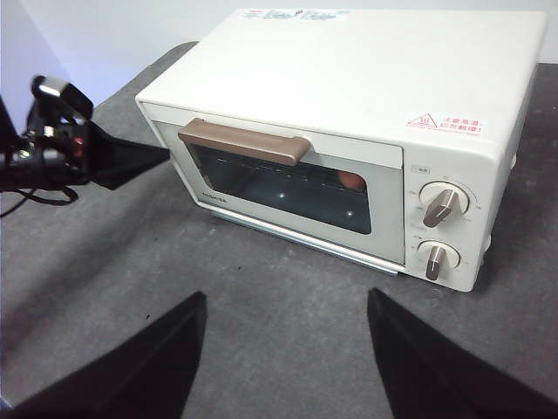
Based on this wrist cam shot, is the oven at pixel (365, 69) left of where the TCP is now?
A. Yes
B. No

B

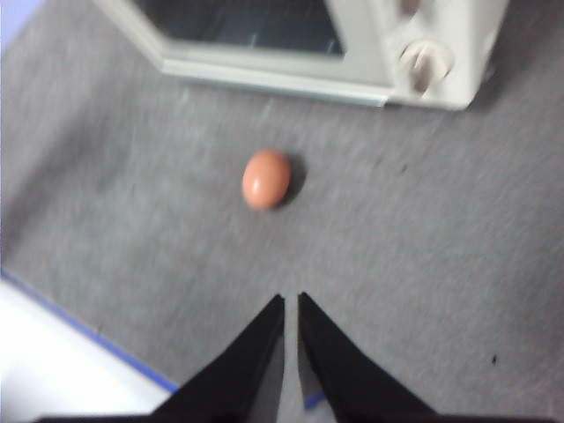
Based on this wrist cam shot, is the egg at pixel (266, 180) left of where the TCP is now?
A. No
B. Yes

B

